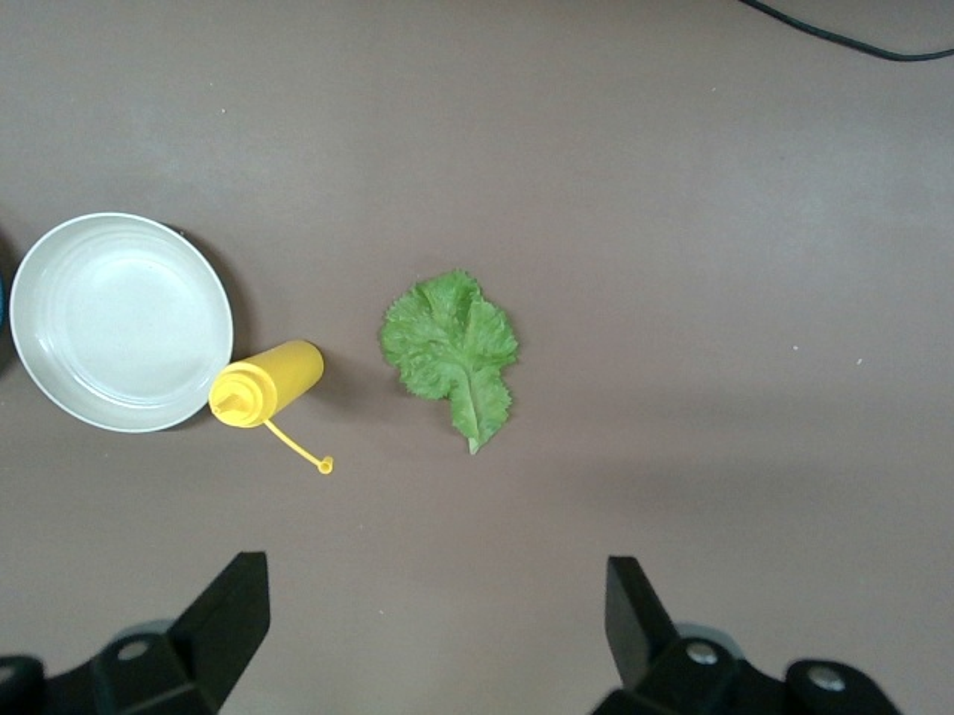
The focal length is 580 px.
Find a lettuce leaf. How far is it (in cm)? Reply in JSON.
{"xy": [449, 341], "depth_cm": 52.7}
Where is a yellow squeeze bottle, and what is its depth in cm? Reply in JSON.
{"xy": [263, 383], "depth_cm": 40.4}
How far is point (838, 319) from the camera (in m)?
0.542
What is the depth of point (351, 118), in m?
0.508
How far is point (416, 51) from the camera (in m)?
0.498
